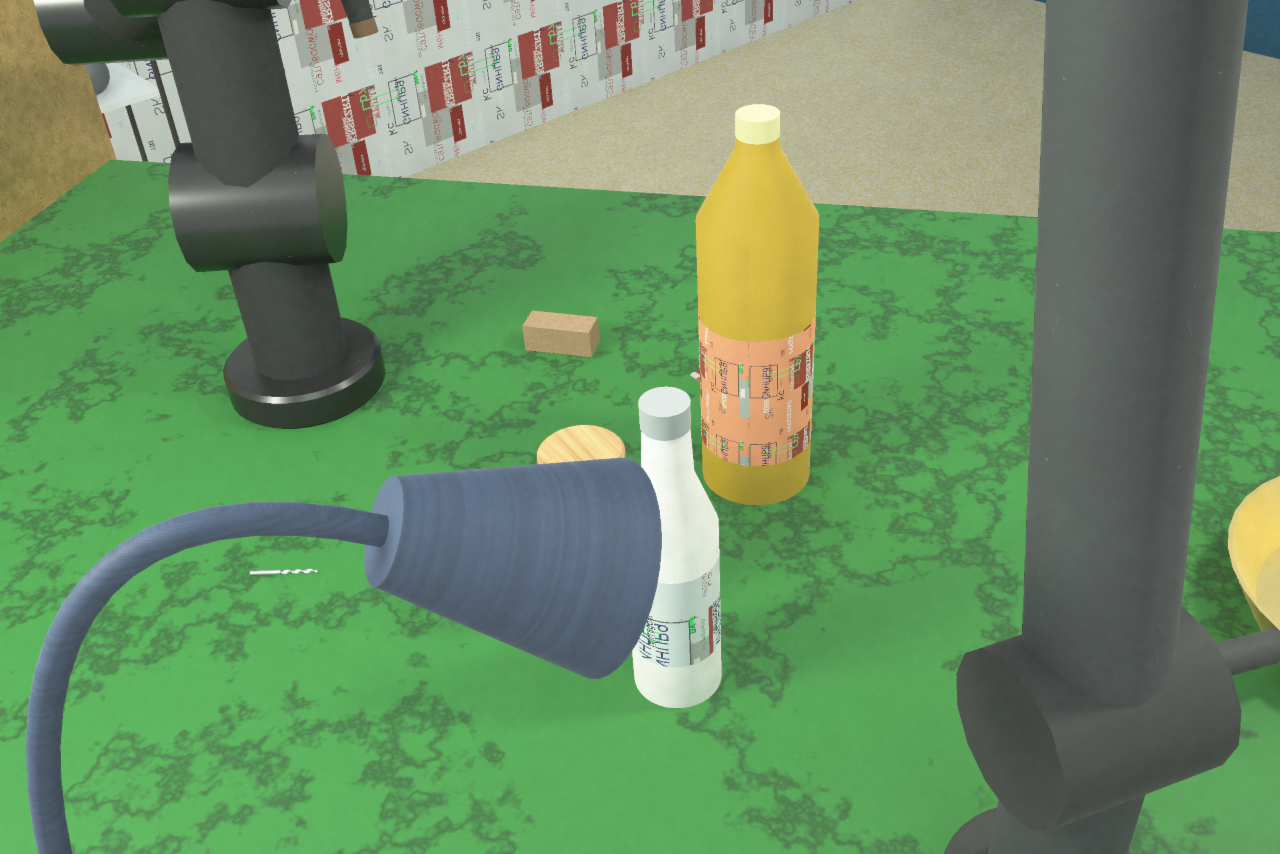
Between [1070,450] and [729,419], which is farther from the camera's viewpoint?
[729,419]

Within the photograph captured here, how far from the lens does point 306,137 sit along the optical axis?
102.1 centimetres

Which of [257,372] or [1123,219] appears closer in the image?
[1123,219]

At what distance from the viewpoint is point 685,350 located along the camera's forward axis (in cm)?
117.5

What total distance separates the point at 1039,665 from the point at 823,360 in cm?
62.1

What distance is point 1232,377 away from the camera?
1095mm

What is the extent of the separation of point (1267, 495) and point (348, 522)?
739 mm

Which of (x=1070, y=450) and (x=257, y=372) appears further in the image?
(x=257, y=372)

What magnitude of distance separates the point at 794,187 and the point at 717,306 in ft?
0.331

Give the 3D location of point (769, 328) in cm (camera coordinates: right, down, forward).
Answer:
(9.3, -7.1, 89.1)

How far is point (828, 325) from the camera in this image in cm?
119.7

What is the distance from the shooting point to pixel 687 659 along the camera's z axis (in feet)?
2.630

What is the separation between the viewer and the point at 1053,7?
435mm

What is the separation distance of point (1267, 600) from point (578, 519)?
63.9 centimetres

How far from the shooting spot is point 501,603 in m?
0.438

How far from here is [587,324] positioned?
3.827ft

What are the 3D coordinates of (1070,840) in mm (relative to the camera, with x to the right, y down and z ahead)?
(207, 198, 595)
